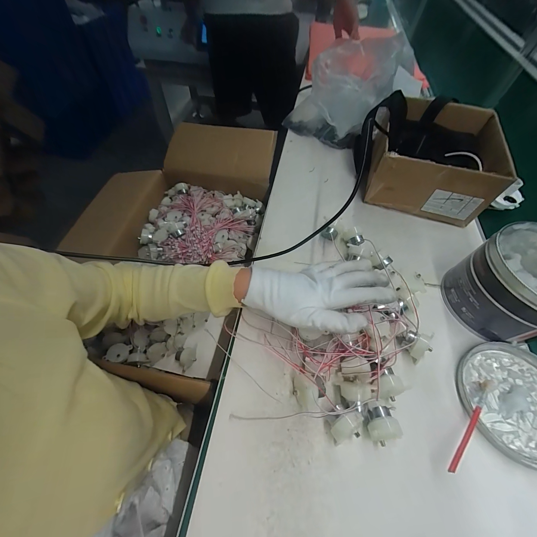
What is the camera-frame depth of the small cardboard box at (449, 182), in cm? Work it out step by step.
Opposite edges: (366, 178), (517, 178)
True size across the view: about 28.5 cm
Size in pixels = 517 - 366 = 151 px
Focal length: about 240 px
Depth = focal length * true size / size in pixels = 240 * 28.5 / 151 = 45.3 cm
